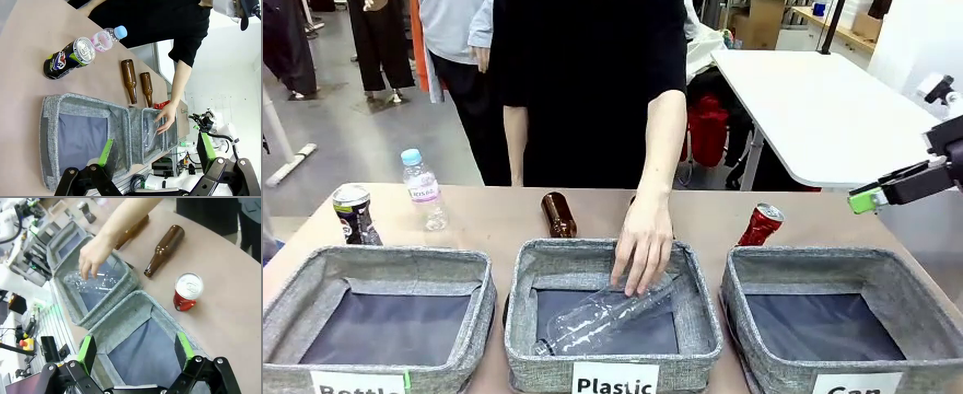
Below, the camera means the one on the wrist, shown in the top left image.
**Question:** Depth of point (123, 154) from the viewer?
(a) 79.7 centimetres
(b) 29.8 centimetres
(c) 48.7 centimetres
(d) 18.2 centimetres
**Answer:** (c)

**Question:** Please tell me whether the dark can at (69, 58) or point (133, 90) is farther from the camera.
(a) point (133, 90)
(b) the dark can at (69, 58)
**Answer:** (a)

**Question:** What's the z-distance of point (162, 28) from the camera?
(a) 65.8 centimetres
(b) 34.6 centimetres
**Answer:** (a)

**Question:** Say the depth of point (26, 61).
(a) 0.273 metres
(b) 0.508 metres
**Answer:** (a)

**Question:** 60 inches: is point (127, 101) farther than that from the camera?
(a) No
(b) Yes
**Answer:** (a)

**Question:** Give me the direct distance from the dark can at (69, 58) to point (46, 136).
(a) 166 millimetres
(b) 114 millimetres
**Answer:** (a)

